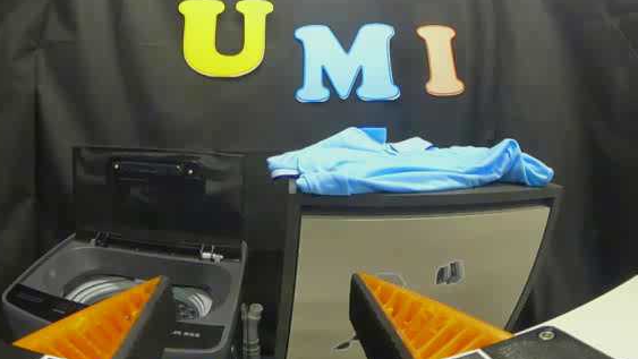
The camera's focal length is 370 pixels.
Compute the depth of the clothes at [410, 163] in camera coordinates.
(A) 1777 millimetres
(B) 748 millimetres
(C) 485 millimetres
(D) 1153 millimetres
C
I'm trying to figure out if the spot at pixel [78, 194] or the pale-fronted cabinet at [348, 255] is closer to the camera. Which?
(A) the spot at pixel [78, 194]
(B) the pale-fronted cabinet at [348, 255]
B
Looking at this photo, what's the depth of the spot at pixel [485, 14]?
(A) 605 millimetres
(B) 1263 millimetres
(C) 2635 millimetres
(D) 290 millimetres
B
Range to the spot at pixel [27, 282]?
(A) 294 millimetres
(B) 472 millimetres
B
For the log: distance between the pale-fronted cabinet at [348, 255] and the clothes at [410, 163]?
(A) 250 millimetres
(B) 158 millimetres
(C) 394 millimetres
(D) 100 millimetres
B
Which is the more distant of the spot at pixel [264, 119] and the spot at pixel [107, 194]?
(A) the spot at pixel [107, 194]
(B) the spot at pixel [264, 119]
B
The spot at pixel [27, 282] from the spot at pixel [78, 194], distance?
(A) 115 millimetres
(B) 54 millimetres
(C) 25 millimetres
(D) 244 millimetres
D
